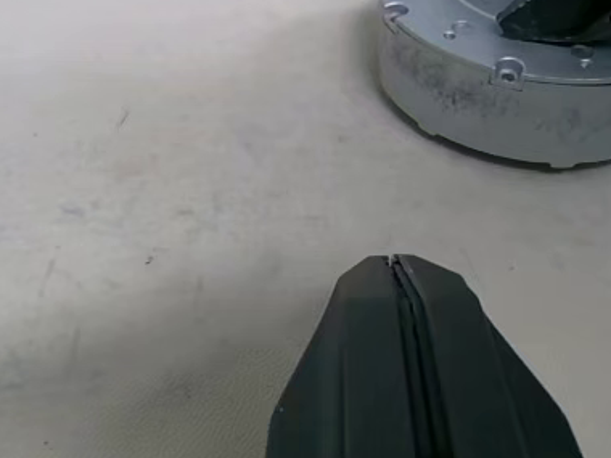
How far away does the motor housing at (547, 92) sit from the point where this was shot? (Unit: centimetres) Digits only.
14.5
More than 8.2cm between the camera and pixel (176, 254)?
yes
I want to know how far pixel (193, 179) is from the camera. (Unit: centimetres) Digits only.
16.0
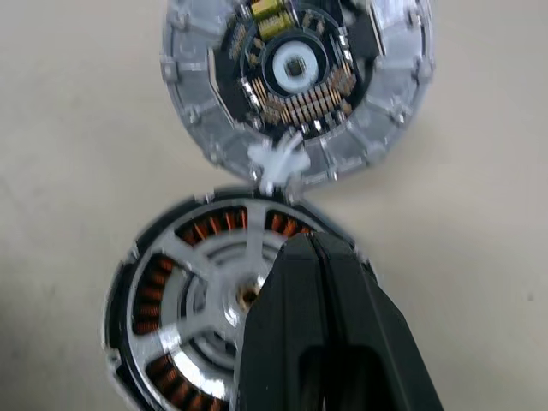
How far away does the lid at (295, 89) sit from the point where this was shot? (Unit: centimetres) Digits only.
12.9
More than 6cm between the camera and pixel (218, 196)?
yes
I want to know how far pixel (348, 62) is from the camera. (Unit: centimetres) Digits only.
12.4
